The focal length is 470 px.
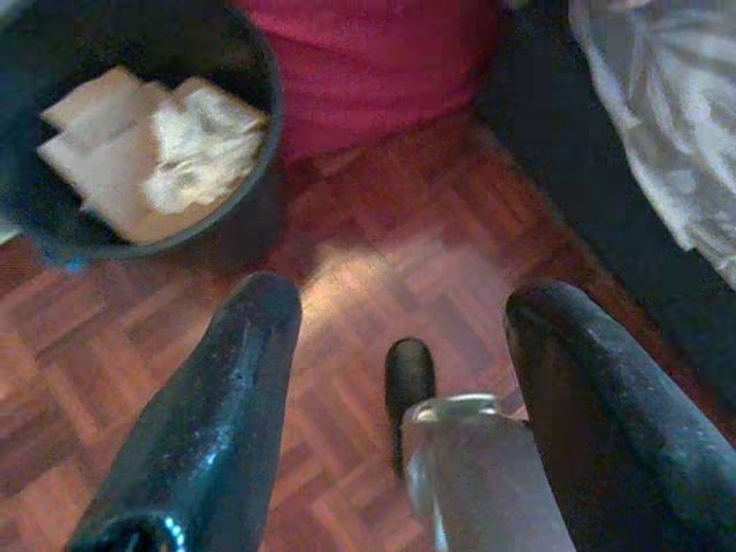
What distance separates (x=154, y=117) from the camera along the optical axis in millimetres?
555

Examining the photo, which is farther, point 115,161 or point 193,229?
point 115,161

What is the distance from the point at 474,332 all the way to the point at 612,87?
0.351 meters

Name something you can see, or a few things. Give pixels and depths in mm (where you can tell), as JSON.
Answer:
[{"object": "black bin", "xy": [247, 69]}, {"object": "parquet floor", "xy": [344, 263], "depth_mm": 678}]

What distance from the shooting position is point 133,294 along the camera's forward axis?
67.1 cm

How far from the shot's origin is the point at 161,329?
0.662 meters

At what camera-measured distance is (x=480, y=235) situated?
69.1 cm

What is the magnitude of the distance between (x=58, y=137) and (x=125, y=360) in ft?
1.024

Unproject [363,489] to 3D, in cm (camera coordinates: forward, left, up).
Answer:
(62.1, 0.5, -28.6)

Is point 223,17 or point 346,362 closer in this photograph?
point 223,17

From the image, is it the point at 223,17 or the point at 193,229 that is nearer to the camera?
the point at 193,229

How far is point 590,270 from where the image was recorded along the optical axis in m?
0.685

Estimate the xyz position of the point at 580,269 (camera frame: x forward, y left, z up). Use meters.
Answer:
(0.685, -0.315, 0.009)

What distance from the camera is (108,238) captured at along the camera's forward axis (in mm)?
546

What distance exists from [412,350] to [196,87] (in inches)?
17.04

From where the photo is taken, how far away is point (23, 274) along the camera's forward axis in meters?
0.675

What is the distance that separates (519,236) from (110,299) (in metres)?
0.605

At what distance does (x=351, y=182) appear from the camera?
70.3cm
